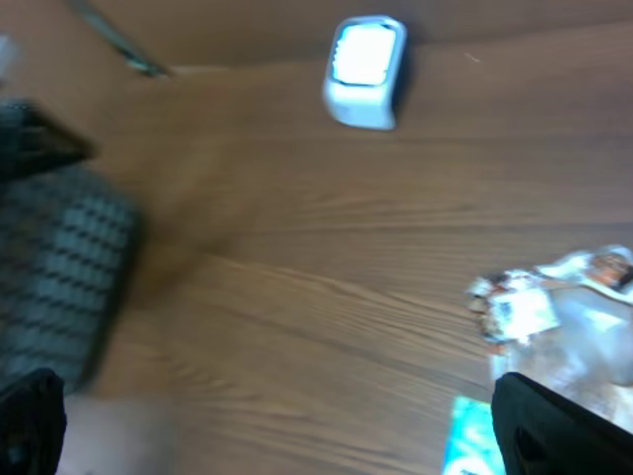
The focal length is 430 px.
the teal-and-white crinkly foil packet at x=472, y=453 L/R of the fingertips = right
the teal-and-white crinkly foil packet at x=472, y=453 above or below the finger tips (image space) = below
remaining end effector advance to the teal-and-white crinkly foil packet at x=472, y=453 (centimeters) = 19.8
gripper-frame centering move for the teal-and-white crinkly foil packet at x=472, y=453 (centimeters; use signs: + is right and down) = [16.5, 26.7]
